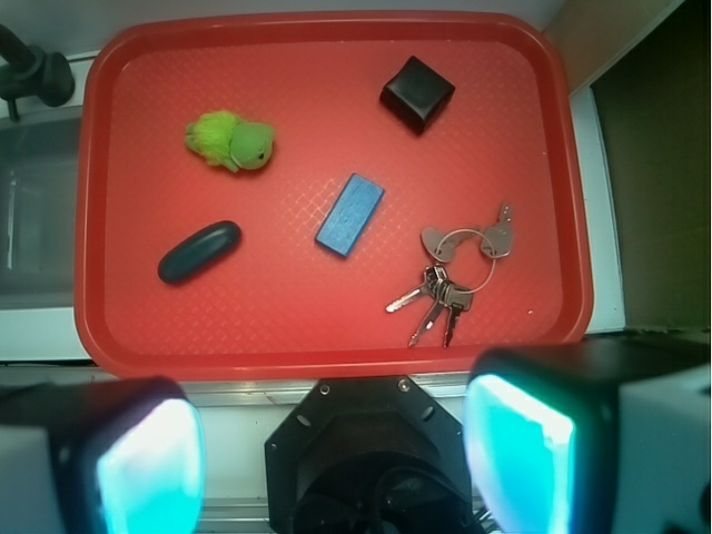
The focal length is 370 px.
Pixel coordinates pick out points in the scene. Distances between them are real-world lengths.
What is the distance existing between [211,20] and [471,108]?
0.790ft

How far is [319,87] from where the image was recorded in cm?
31.5

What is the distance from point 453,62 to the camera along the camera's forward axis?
31.9 centimetres

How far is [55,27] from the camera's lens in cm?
29.7

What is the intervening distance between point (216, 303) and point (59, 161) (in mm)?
199

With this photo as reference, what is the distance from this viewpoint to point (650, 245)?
0.278m

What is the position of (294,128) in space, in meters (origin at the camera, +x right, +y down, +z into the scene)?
(-0.037, -0.123, 0.311)

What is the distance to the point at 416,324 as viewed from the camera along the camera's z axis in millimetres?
297

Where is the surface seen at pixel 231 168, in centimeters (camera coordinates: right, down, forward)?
(-8.5, -8.3, 29.3)

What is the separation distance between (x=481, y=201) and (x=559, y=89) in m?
0.124

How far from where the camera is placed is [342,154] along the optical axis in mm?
310

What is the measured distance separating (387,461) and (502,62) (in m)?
0.340

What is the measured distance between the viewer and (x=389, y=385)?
27.5cm

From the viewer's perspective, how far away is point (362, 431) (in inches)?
9.26

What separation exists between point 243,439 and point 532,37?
0.427 metres

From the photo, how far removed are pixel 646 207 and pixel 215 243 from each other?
346 millimetres

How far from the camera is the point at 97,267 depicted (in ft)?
0.973

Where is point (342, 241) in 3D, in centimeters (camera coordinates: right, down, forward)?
(0.3, -2.4, 28.7)
